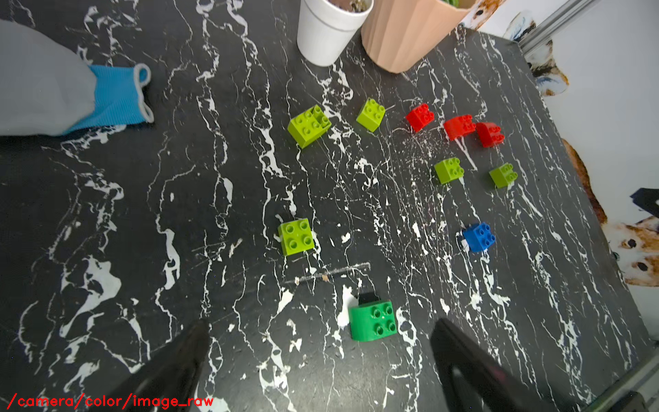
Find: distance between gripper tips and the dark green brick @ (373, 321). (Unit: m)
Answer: 0.178 m
